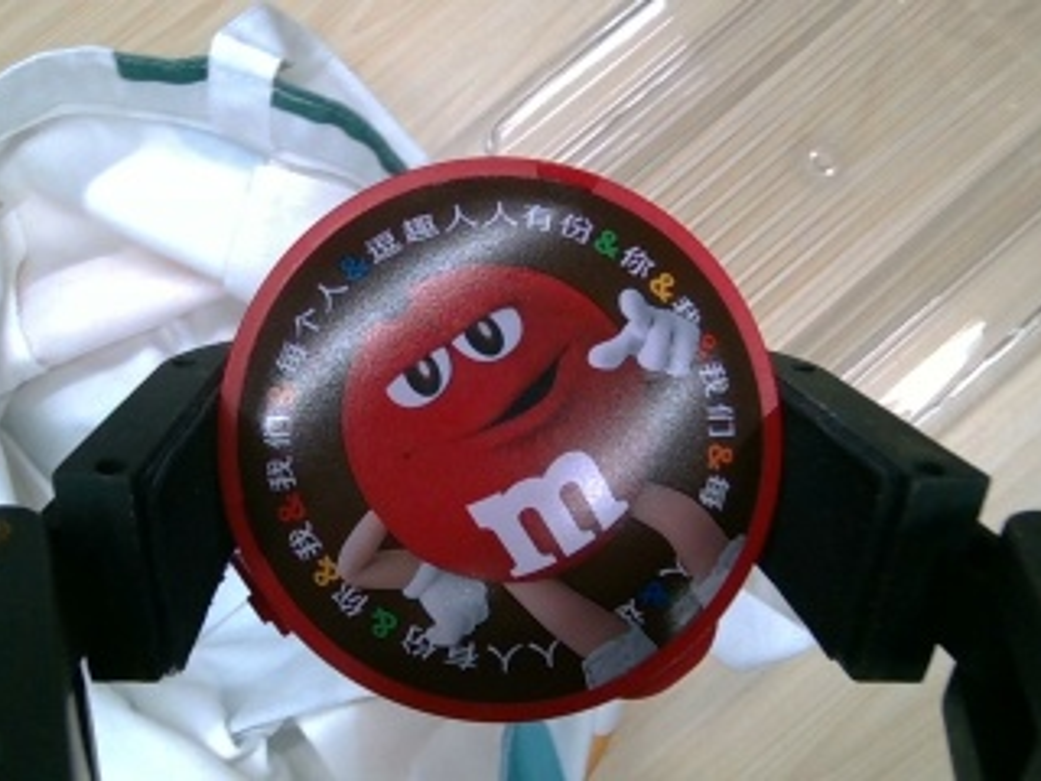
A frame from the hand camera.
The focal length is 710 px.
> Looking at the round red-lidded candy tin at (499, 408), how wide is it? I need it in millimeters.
67 millimeters.
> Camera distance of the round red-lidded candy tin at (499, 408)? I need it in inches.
3 inches.
